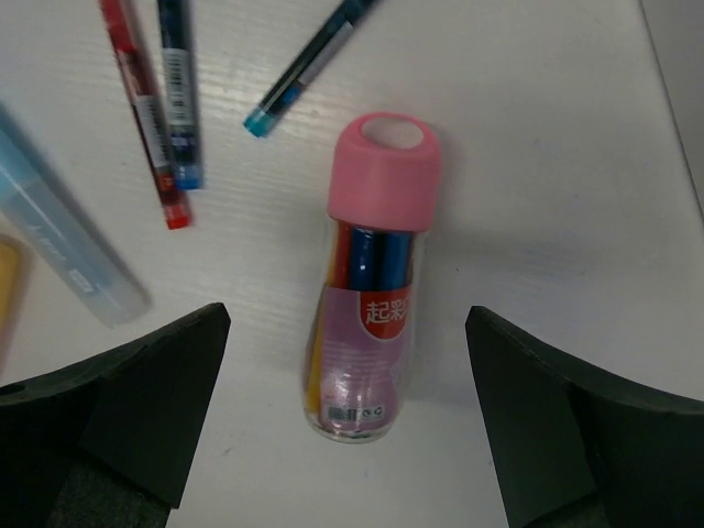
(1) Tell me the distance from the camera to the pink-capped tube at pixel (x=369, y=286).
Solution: ~16.6 centimeters
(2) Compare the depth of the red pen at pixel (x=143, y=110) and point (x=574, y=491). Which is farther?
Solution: the red pen at pixel (x=143, y=110)
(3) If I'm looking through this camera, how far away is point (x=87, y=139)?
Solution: ~19.5 centimeters
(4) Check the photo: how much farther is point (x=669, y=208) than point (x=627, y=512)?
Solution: ~12.7 centimeters
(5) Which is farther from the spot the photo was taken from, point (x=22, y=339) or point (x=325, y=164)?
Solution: point (x=22, y=339)
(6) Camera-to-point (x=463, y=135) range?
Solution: ~18.6 centimeters
